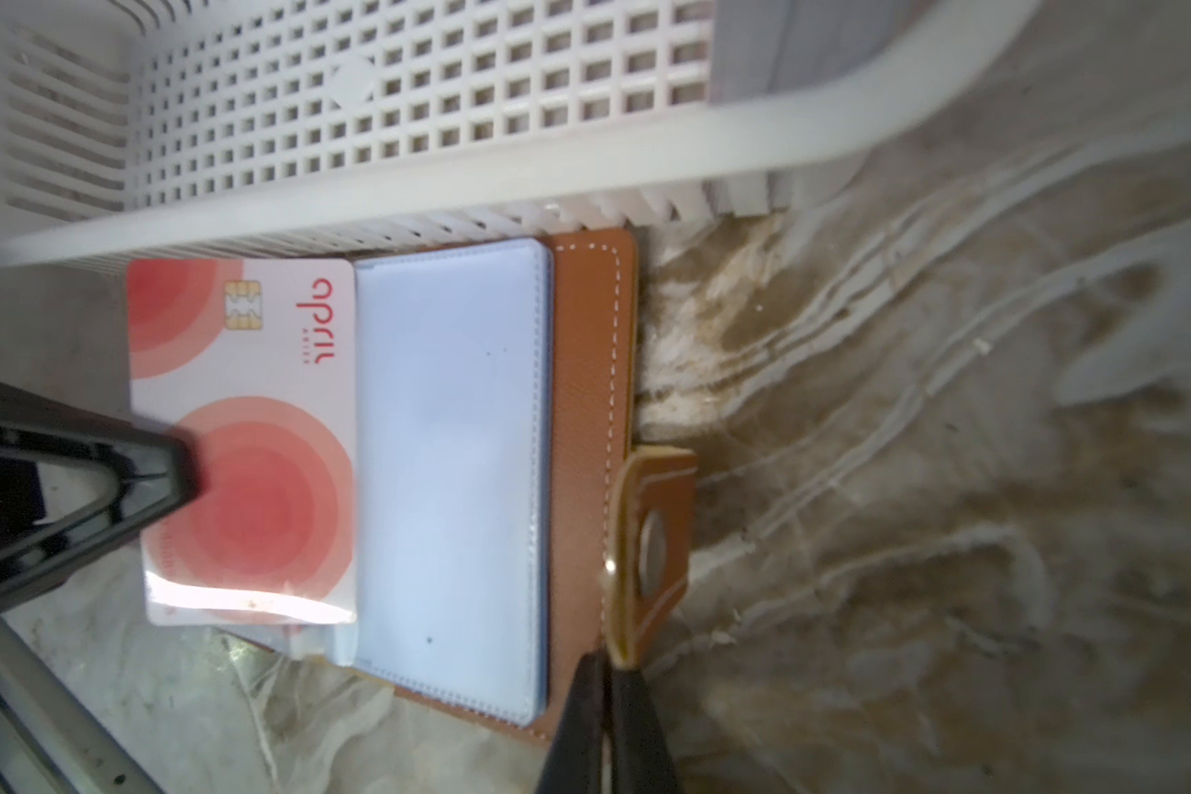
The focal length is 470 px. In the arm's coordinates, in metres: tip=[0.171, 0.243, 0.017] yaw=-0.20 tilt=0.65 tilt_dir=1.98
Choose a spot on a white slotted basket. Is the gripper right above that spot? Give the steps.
White slotted basket: at (172, 128)
Where the gripper would land: (612, 667)
Offset right in the picture ≈ -0.157 m
Offset up in the picture ≈ 0.146 m
Picture right, in the arm's axes = (cos(yaw), sin(yaw)) = (cos(-0.20), sin(-0.20)) = (0.980, -0.199)
Picture up, in the arm's axes = (-sin(yaw), cos(yaw)) = (0.199, 0.980)
Move = offset right * picture right + offset up * picture up = -0.157 * (0.980, -0.199) + 0.146 * (0.199, 0.980) = (-0.125, 0.174) m
Goal = tip + move = (0.171, 0.243) + (-0.125, 0.174) = (0.046, 0.417) m
Length of the move = sqrt((-0.125)^2 + 0.174^2) = 0.214 m
Lined up (within 0.02 m)? 0.214 >= 0.02, so no
